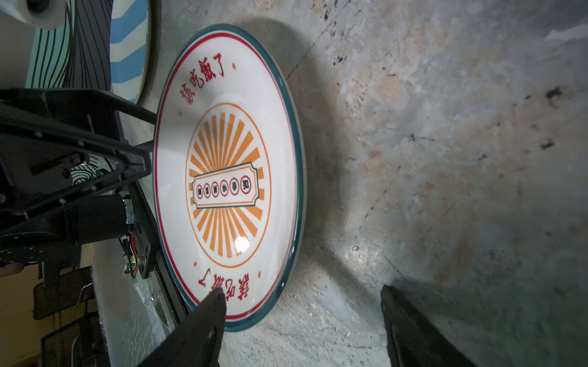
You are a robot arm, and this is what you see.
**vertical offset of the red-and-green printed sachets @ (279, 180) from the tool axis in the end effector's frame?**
I can't tell, because I don't see any red-and-green printed sachets.

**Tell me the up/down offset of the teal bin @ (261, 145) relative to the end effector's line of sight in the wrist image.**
This image doesn't seem to have a teal bin in it.

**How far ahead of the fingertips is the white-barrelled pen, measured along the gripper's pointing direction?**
I don't see any white-barrelled pen in this image.

**what depth is the orange sunburst plate at**
Approximately 6.3 inches

